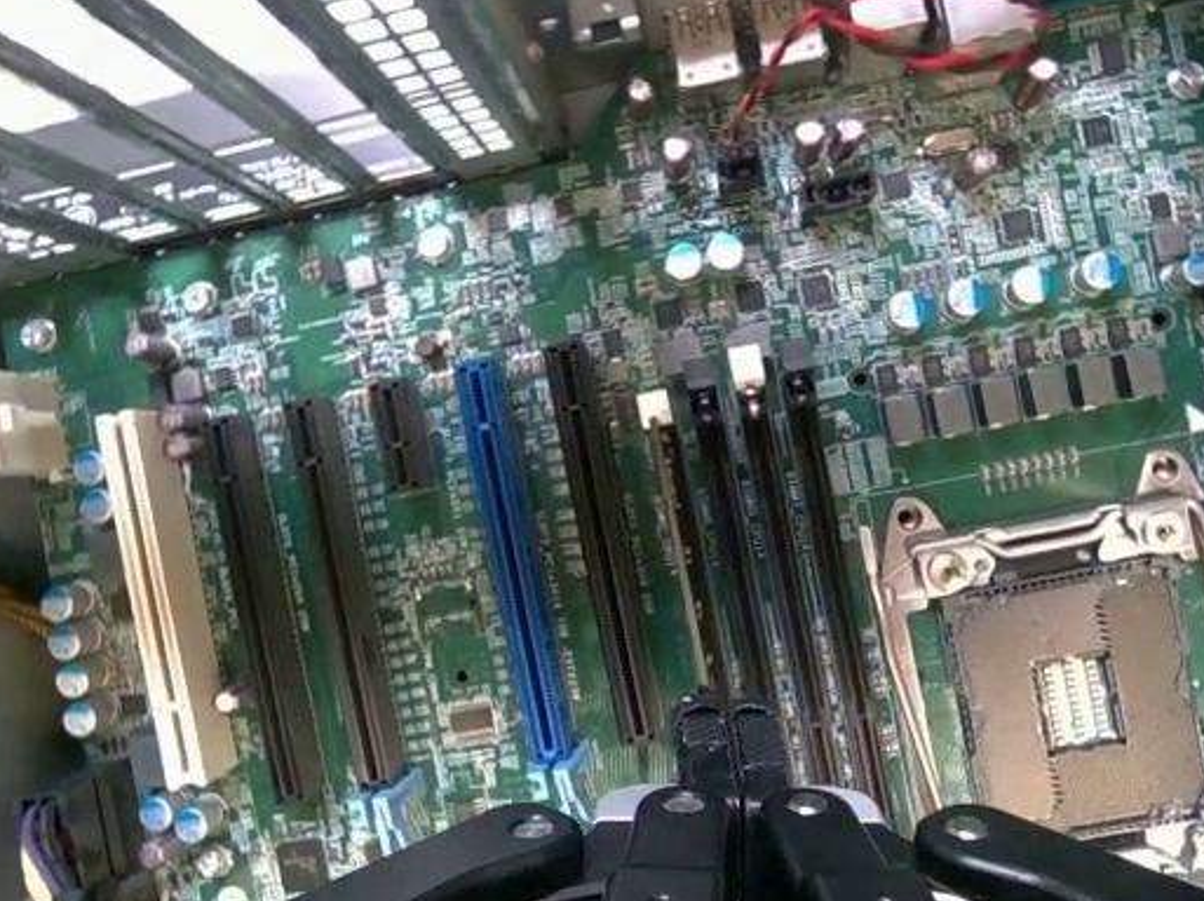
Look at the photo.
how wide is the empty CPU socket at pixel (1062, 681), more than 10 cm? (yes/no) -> no
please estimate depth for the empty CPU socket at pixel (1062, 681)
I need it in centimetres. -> 20.3 cm
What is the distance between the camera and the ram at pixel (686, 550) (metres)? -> 0.207 m
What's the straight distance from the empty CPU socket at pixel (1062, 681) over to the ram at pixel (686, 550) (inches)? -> 3.5 in
